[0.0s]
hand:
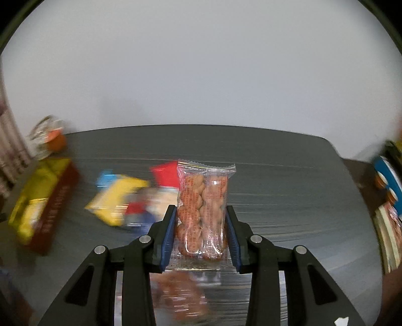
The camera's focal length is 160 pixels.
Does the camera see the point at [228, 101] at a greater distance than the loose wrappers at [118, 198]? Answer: yep
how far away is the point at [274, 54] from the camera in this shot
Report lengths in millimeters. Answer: 268 millimeters
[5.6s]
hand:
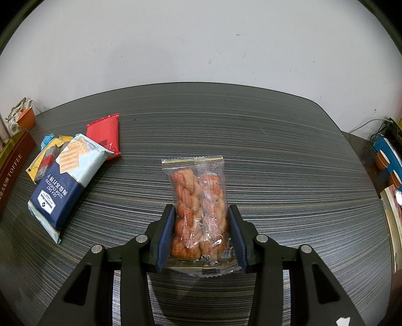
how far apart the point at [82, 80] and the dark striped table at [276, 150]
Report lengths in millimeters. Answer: 525 millimeters
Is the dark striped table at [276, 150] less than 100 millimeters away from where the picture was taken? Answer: nope
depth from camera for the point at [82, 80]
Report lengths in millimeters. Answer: 301 millimeters
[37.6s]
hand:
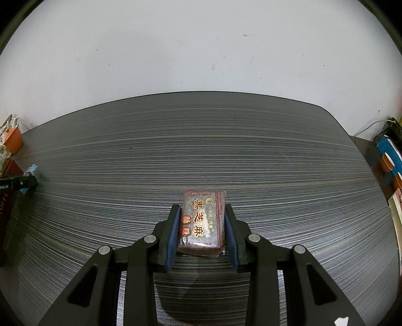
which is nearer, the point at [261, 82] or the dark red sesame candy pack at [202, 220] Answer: the dark red sesame candy pack at [202, 220]
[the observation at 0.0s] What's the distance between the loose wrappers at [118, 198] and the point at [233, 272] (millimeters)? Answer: 214 millimeters
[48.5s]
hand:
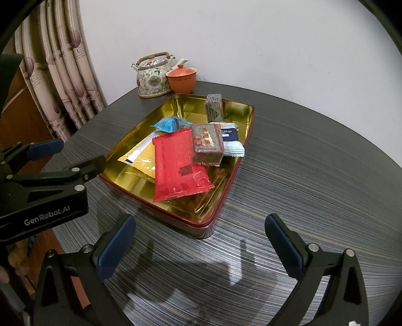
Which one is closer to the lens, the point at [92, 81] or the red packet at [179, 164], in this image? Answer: the red packet at [179, 164]
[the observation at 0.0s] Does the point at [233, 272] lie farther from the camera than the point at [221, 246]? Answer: yep
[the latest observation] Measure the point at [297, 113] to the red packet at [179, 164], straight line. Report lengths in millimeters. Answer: 360 millimeters
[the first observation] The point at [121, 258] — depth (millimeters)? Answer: 65 millimeters
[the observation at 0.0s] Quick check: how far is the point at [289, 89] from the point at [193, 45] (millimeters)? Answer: 269 millimeters
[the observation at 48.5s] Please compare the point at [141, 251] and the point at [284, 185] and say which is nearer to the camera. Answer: the point at [141, 251]
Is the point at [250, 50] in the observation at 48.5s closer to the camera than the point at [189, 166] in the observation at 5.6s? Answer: nope
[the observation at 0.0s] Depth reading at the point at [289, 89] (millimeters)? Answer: 321 millimeters
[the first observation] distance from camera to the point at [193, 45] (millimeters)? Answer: 280 millimeters
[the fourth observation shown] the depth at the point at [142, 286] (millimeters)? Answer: 137 millimeters
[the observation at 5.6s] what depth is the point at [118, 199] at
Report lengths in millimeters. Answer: 137 millimeters
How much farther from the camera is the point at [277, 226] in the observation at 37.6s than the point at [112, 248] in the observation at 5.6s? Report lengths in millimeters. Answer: 48 millimeters
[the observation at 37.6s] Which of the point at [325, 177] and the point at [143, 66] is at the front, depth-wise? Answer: the point at [325, 177]
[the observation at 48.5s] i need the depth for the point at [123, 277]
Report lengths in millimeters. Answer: 143 millimeters
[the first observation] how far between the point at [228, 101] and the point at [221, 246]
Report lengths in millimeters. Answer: 366 millimeters
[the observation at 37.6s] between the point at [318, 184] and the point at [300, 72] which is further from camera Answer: the point at [300, 72]
